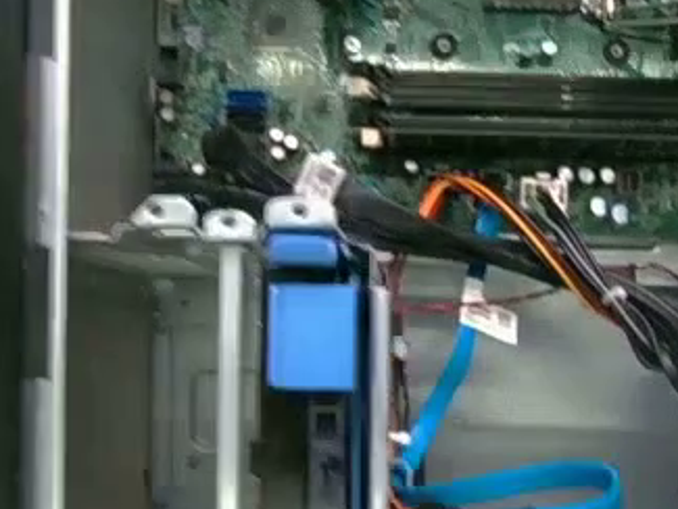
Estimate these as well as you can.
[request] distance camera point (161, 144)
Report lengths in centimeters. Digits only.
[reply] 36.4
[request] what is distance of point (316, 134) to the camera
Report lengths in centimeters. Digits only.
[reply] 35.9
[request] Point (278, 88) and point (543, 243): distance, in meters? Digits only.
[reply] 0.136
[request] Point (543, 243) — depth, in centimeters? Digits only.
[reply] 29.5
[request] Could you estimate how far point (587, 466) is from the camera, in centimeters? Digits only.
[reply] 22.0
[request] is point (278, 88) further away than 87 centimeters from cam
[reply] no
